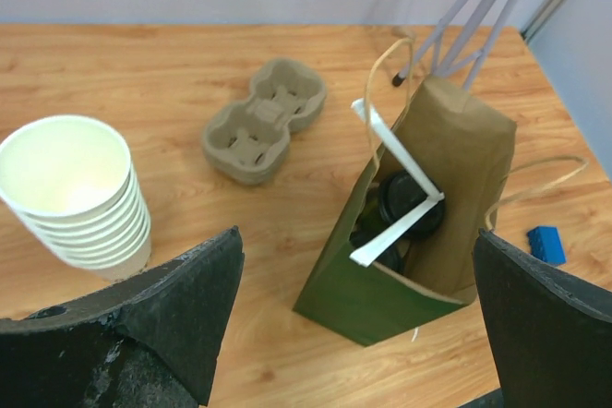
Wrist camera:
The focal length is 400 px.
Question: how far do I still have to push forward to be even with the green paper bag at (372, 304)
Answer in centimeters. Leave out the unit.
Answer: 7.4

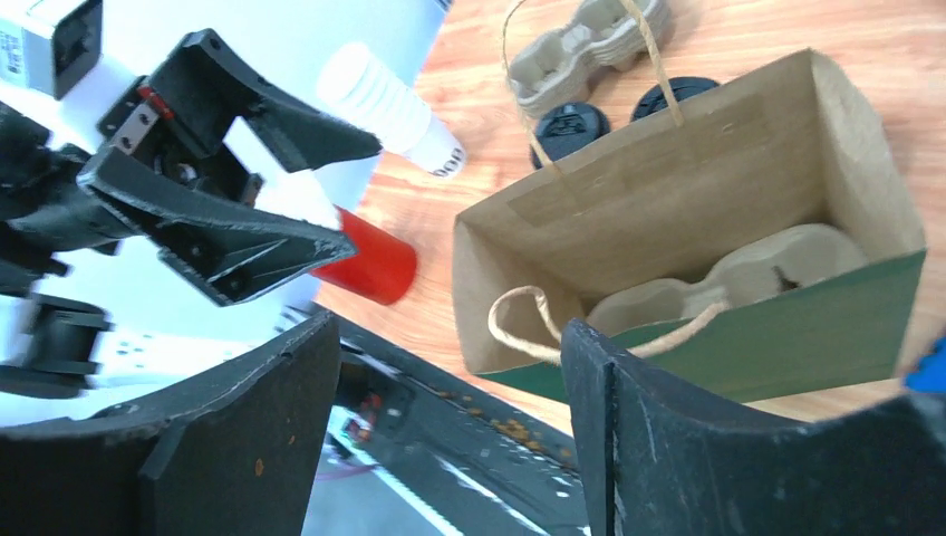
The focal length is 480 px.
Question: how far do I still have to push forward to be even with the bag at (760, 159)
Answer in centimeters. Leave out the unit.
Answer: 15.0

